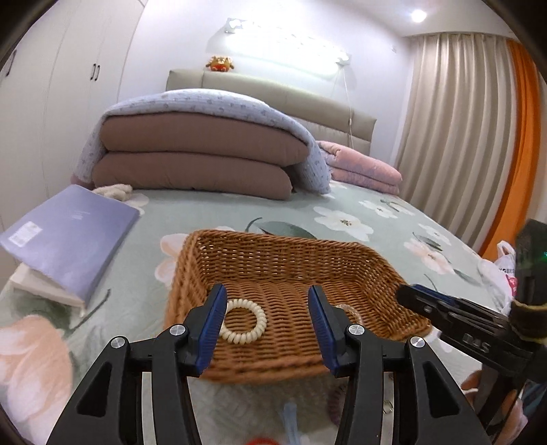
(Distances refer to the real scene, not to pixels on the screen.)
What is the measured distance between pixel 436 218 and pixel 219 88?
2122 millimetres

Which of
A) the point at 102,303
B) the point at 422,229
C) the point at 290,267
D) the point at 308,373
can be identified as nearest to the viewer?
the point at 308,373

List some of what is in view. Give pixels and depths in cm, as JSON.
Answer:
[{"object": "green floral bed", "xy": [239, 208], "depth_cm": 52.5}]

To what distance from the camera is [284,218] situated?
52.4cm

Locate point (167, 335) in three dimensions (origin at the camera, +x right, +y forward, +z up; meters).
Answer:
(-0.040, 0.069, -0.040)

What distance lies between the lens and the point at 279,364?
5.00 inches

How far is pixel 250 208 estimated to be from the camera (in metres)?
0.54

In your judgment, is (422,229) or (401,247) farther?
(422,229)

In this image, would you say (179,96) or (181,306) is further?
(179,96)

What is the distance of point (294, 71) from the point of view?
1469mm

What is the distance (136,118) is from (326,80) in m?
1.84

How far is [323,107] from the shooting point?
5.001 ft

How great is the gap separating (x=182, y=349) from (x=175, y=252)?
0.886 feet

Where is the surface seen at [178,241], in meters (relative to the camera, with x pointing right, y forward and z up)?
(-0.157, 0.341, -0.012)

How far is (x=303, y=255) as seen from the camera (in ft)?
0.97

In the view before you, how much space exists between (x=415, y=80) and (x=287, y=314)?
2722mm

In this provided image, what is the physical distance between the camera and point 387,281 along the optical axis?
0.27 meters

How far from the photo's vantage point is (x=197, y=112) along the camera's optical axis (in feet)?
1.57
